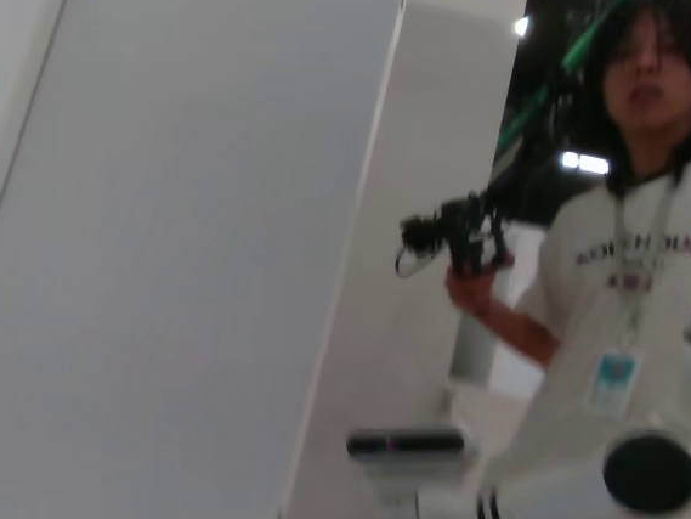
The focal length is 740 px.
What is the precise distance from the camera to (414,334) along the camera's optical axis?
1889mm

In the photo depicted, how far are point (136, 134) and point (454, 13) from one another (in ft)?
4.831

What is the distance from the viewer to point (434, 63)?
2.054 meters

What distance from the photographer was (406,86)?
2.034 meters

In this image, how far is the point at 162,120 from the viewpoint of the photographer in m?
0.832

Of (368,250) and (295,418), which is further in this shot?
(368,250)

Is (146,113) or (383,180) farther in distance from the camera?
(383,180)

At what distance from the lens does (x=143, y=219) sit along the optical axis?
81.4cm

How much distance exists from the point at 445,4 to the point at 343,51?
134.8cm

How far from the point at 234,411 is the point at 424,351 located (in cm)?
114.0

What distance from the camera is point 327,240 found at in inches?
32.59

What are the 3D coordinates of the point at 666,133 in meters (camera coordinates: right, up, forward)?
(0.463, 0.183, 1.092)

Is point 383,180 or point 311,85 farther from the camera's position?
point 383,180

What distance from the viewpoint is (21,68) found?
79.1 centimetres

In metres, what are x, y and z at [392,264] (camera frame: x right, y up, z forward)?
(0.123, -0.013, 1.923)

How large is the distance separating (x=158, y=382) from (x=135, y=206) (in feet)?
0.641

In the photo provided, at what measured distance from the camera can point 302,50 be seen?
2.807 feet
